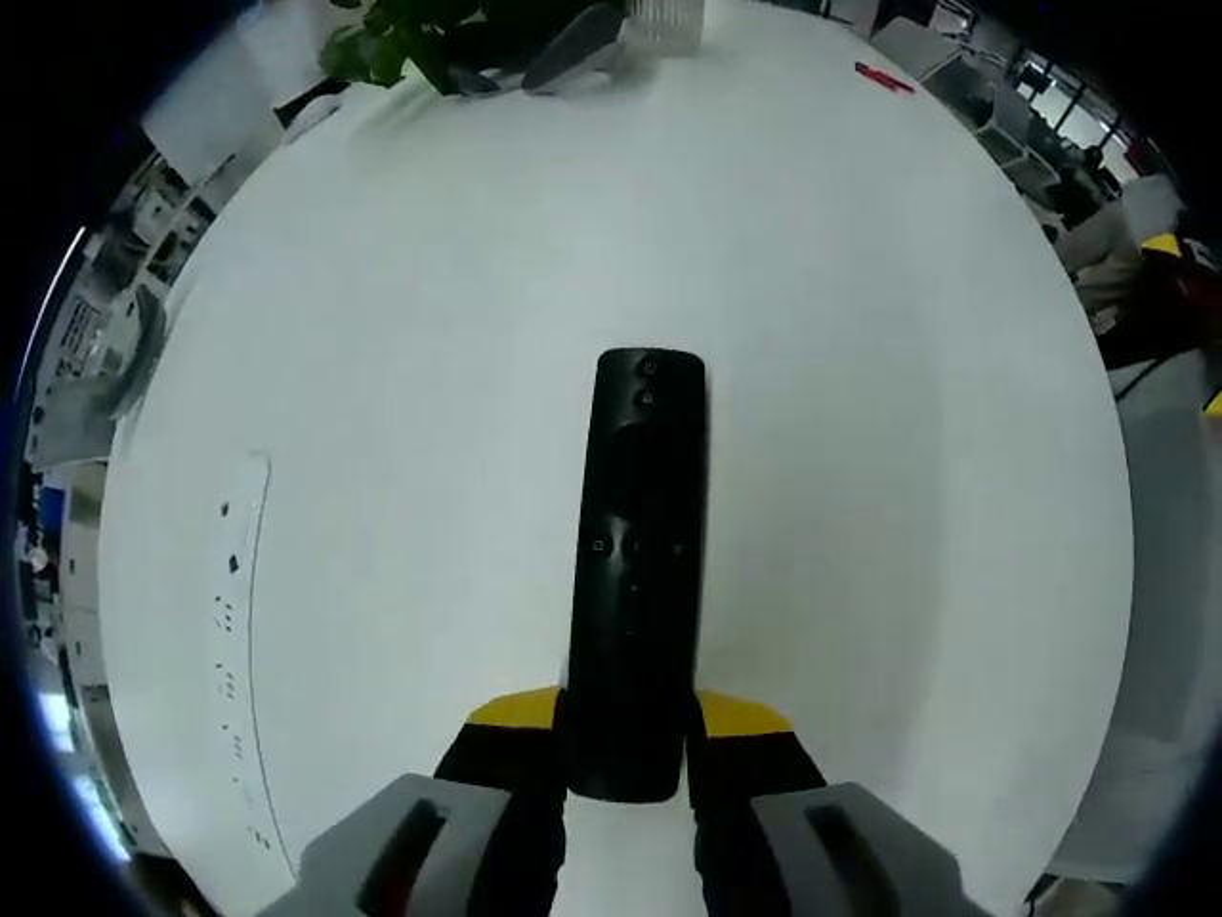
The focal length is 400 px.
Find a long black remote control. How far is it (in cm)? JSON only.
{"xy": [625, 702], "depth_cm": 10.3}
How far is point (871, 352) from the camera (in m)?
0.151
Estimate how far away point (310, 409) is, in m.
0.158
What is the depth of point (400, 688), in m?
0.131
